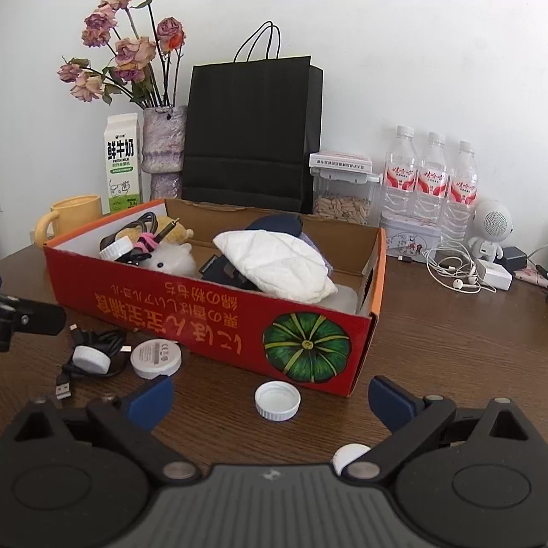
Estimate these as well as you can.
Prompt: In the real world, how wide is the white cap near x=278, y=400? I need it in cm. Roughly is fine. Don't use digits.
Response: three centimetres

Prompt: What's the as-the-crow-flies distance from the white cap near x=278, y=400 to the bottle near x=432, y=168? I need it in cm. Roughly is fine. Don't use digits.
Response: fifty centimetres

